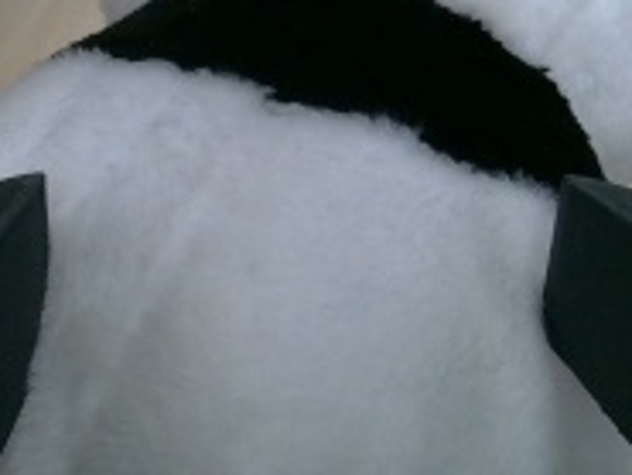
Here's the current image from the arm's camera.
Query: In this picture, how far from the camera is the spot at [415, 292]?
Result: About 3 inches
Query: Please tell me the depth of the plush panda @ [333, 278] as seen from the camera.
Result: About 3 inches
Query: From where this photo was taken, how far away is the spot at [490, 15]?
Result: About 5 inches
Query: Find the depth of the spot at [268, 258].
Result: About 3 inches
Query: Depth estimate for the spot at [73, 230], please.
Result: About 4 inches
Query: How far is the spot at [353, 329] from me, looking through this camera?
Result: About 3 inches
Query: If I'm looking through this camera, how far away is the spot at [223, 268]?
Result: About 3 inches
